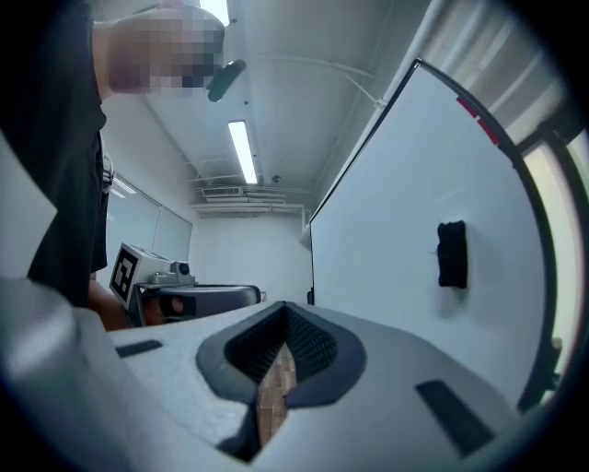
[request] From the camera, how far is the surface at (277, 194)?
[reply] about 342 cm
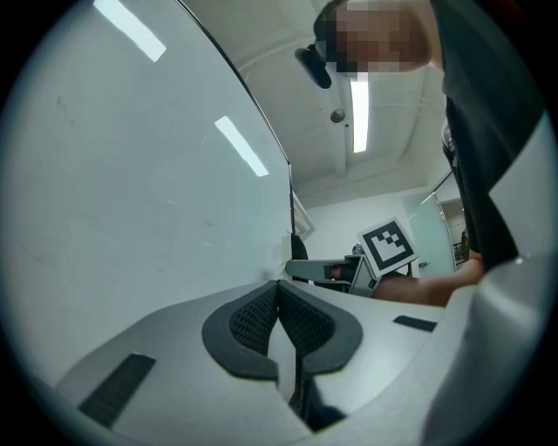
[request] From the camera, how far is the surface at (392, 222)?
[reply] about 14 cm
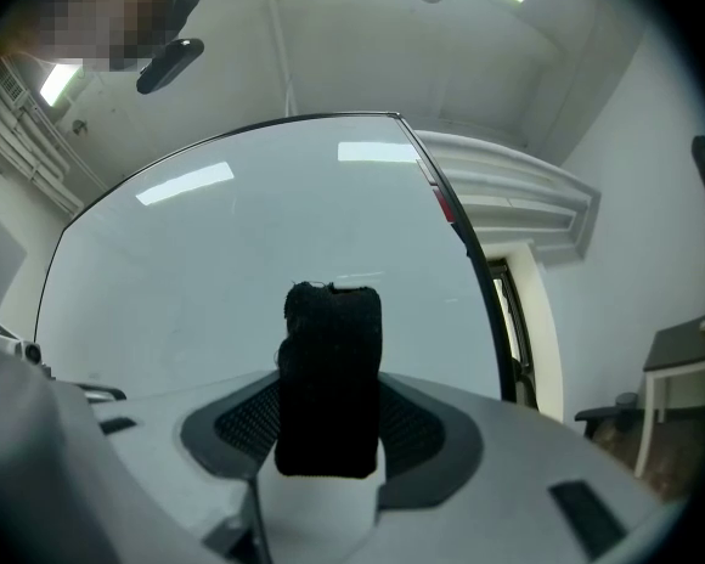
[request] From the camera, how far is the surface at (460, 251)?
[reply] about 20 cm
